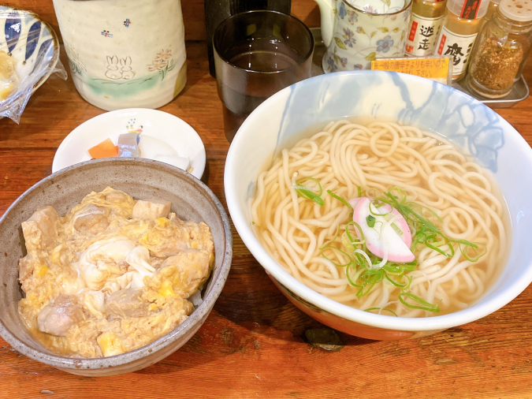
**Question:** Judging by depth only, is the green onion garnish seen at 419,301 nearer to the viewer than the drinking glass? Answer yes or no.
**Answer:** Yes

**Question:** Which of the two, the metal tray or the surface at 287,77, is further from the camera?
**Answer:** The metal tray

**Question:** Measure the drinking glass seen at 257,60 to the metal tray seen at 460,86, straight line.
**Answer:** 7.1 inches

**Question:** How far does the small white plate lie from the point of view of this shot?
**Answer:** 19.3 inches

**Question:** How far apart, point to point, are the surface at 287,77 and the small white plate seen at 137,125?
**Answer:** 5.3 inches

